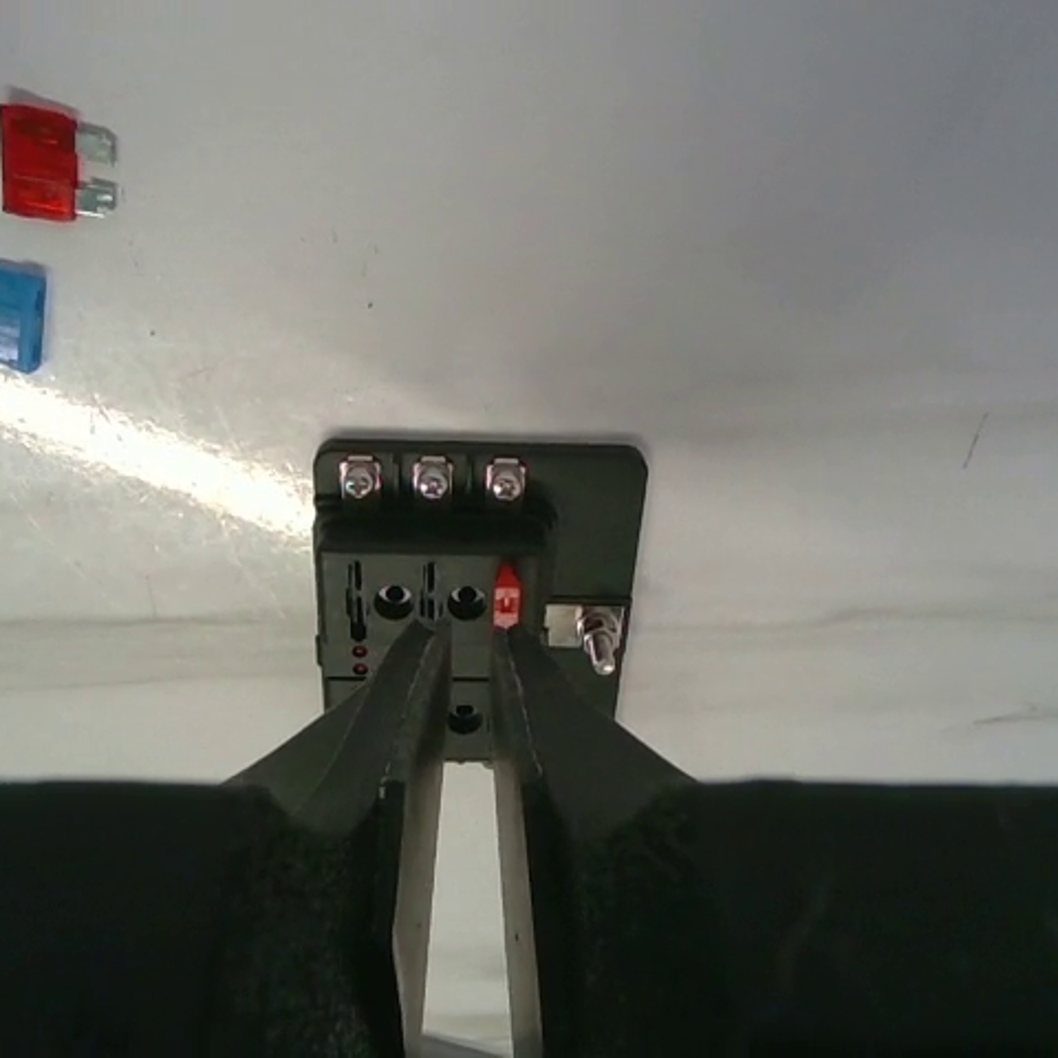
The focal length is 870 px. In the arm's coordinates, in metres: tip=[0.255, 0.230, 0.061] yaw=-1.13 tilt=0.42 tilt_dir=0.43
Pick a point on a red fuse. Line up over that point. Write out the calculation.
Red fuse: pixel (45, 142)
Where the gripper would land: (456, 554)
Gap right in the image ~ -0.073 m
Gap up in the image ~ 0.078 m
Image right, in the arm's axes = (cos(yaw), sin(yaw)) = (cos(-1.13), sin(-1.13)) = (0.427, -0.904)
Image up, in the arm's axes = (-sin(yaw), cos(yaw)) = (0.904, 0.427)
Move = gap right * image right + gap up * image up = -0.073 * (0.427, -0.904) + 0.078 * (0.904, 0.427) = (0.039, 0.099) m
New position = tip + move = (0.255, 0.230) + (0.039, 0.099) = (0.294, 0.329) m
Length of the move = sqrt(0.039**2 + 0.099**2) = 0.106 m
Lined up before moving (within 0.02 m)? 0.106 >= 0.02, so no
